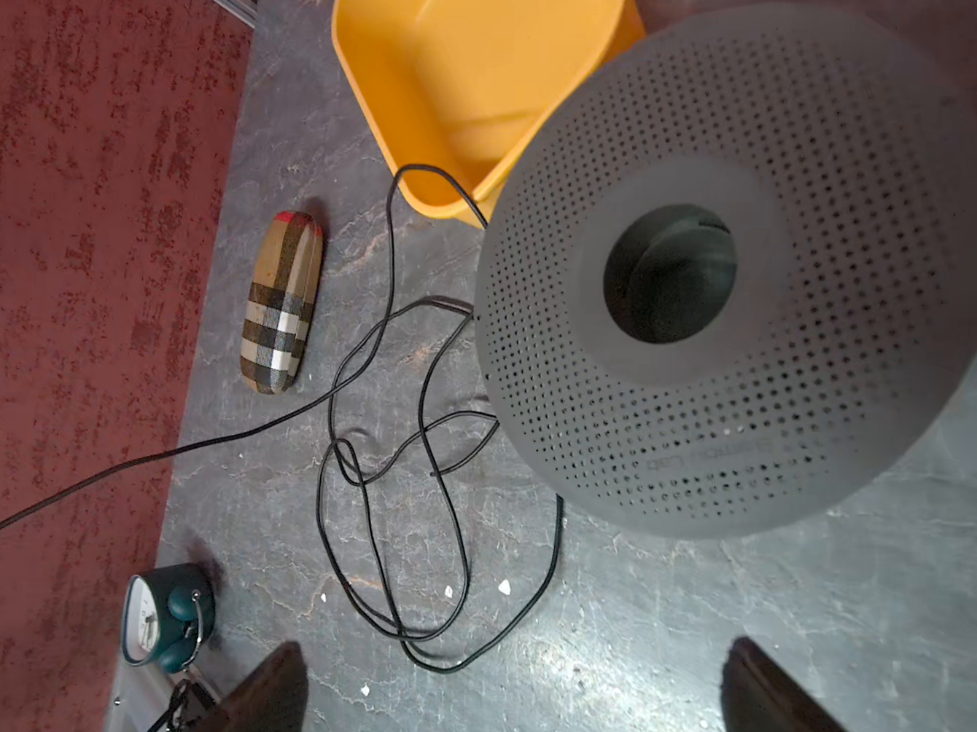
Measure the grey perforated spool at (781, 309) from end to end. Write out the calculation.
True size ≈ 19.2 cm
Edges: (556, 112), (921, 432)
Size in pixels = √((921 − 556)² + (432 − 112)²) = 485 px
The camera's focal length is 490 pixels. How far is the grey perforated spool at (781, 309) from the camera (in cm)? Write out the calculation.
Depth = focal length × true size / size in pixels = 490 × 19.2 / 485 = 19.4 cm
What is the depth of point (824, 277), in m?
0.170
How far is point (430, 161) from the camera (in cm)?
34.0
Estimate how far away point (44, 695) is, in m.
0.603
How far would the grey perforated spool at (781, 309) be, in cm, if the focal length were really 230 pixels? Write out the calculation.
Depth = focal length × true size / size in pixels = 230 × 19.2 / 485 = 9.1 cm
